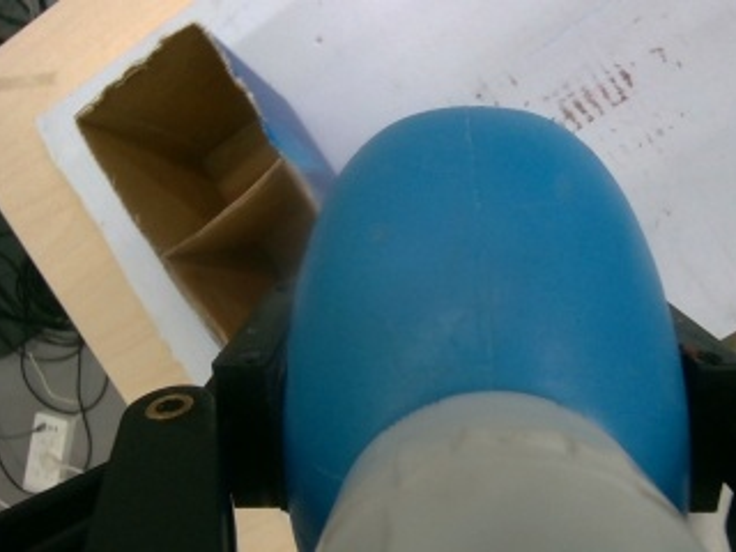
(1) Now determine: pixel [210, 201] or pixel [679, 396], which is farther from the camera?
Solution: That's pixel [210, 201].
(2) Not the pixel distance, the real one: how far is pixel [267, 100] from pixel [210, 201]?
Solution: Somewhere around 124 mm.
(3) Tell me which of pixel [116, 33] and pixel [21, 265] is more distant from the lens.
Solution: pixel [21, 265]
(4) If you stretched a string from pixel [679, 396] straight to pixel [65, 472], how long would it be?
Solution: Close to 1564 mm.
